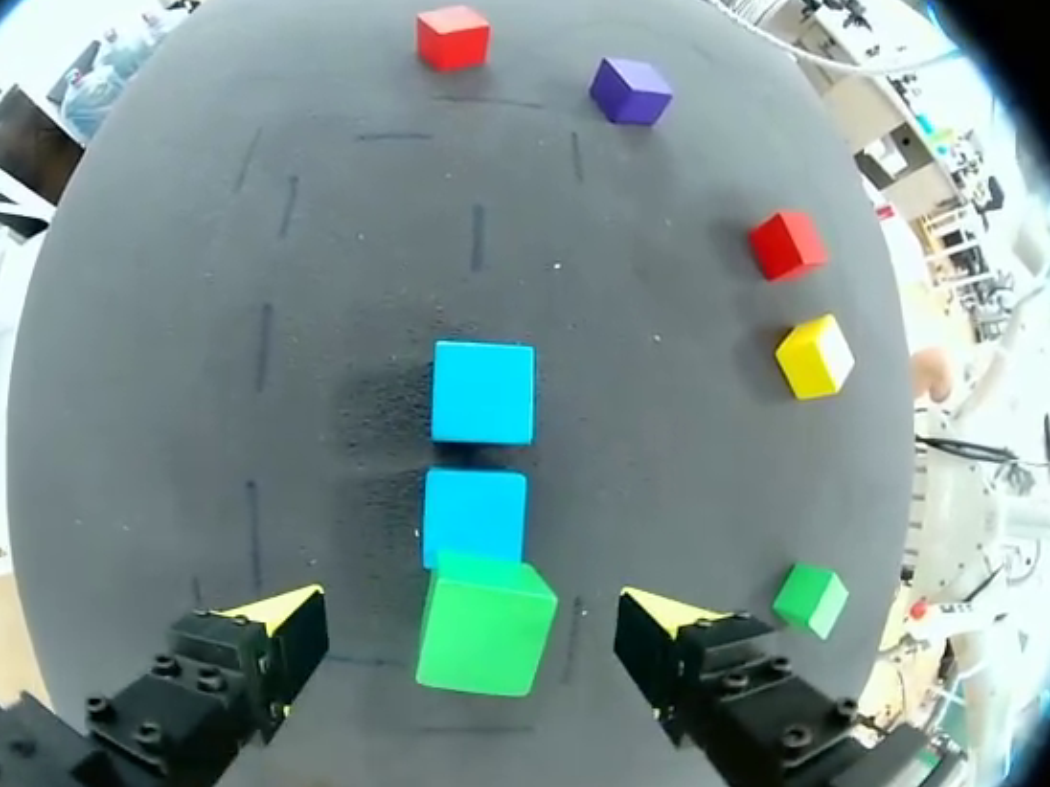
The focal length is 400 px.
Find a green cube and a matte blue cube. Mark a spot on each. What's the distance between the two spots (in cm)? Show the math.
Green cube: pixel (487, 619), depth ≈ 9.0 cm
Matte blue cube: pixel (483, 380), depth ≈ 11.9 cm
Gap across the image ≈ 6.1 cm
Depth gap = 11.9 − 9.0 = 2.9 cm
Distance = √(gap across the image² + depth gap²) = √(6.1² + 2.9²) = 6.8 cm
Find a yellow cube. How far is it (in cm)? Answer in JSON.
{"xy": [811, 376], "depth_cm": 14.5}
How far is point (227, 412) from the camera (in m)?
0.140
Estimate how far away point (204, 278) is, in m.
0.139
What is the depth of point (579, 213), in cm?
15.4
